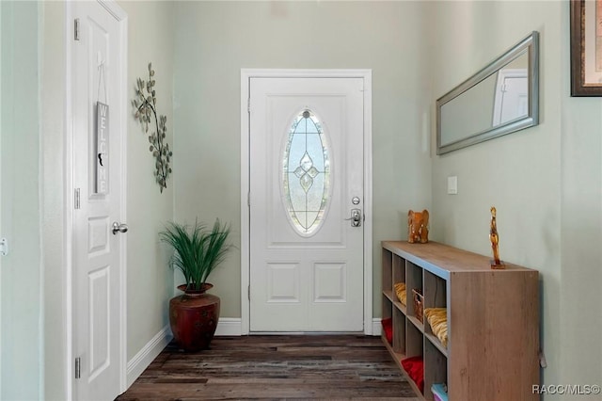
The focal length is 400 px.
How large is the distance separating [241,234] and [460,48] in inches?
81.8

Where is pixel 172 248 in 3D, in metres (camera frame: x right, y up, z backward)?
(-1.01, -0.38, -3.14)

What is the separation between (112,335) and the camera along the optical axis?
220cm

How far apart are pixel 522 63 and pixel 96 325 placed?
2.46 m

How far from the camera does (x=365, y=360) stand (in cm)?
272

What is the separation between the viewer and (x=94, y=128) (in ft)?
6.62

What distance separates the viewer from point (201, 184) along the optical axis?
3.22m

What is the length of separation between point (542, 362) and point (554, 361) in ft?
0.19

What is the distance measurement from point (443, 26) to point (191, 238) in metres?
2.51

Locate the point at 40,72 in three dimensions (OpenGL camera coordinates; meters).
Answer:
(-1.03, 0.51, -1.59)

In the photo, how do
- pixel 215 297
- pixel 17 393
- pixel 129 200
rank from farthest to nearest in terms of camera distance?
1. pixel 215 297
2. pixel 129 200
3. pixel 17 393

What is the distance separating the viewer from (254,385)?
237 centimetres

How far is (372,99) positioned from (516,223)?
164cm

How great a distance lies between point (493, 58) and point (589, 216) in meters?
1.00

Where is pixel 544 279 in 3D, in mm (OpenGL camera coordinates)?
(1065, -344, -1750)

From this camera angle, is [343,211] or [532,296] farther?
[343,211]

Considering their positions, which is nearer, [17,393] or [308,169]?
[17,393]

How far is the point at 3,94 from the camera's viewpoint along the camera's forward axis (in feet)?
5.17

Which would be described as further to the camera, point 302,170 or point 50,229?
point 302,170

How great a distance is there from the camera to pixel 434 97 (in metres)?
3.17

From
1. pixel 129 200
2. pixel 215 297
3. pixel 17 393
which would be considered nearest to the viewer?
pixel 17 393

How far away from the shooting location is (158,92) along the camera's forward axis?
2.89m

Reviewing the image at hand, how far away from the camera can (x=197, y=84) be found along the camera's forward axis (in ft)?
10.6
